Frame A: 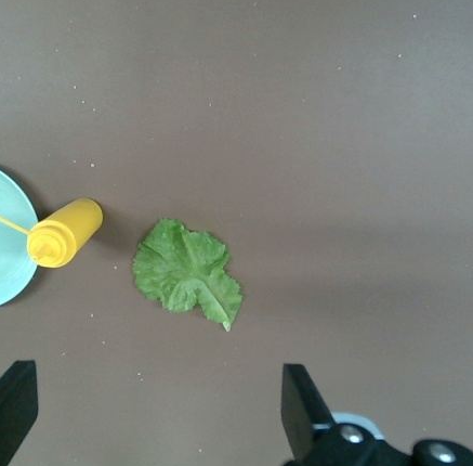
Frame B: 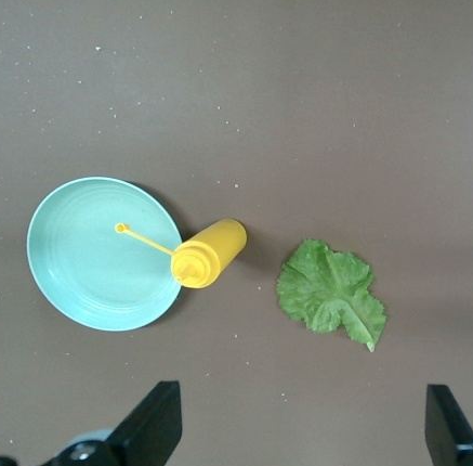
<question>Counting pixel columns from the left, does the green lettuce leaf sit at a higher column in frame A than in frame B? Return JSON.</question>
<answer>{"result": "no"}</answer>
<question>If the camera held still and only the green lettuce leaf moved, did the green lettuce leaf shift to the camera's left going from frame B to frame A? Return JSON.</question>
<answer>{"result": "yes"}</answer>
